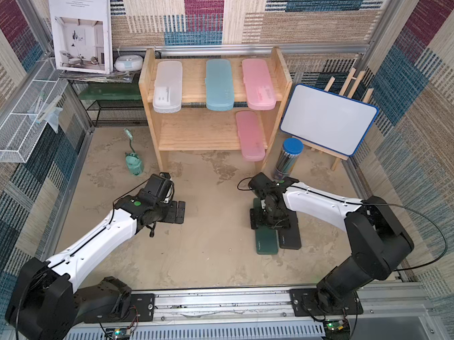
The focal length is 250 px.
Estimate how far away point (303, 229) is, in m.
0.904
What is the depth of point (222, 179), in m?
1.040
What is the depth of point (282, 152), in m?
0.903
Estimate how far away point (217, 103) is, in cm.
65.7
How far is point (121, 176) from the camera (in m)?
1.052
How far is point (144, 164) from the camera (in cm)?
108.0
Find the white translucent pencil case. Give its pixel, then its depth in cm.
(168, 86), 70.2 cm
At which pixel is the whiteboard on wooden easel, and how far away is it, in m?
(306, 111), 0.952 m
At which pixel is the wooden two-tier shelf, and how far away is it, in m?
(206, 105), 0.665 m
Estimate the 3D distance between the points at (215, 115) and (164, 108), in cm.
33.7
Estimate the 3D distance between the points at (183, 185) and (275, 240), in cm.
40.3
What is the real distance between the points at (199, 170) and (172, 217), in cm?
34.5
